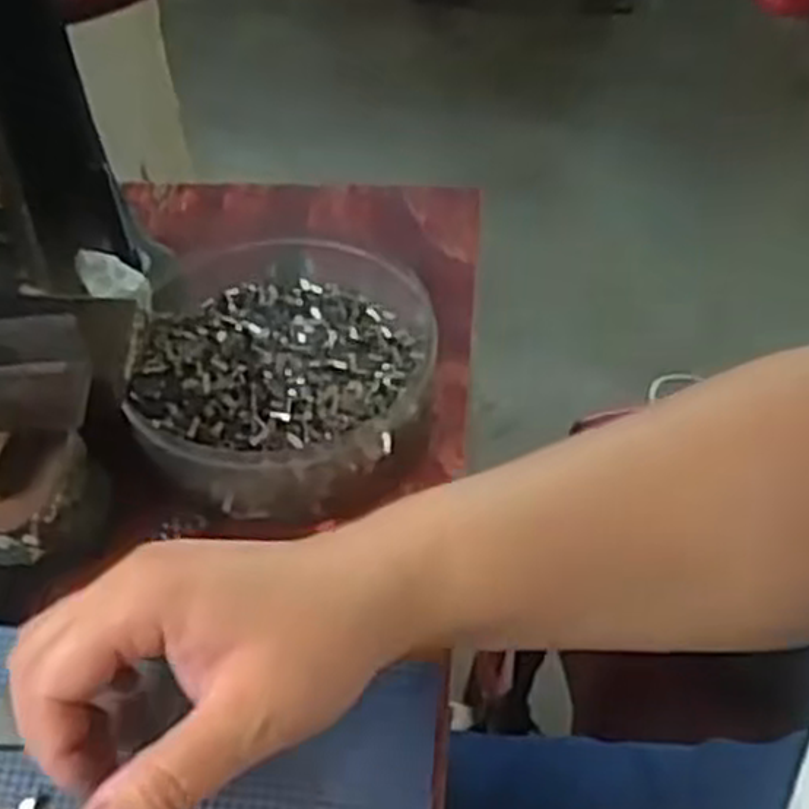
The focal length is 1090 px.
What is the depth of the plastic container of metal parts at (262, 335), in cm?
48.1
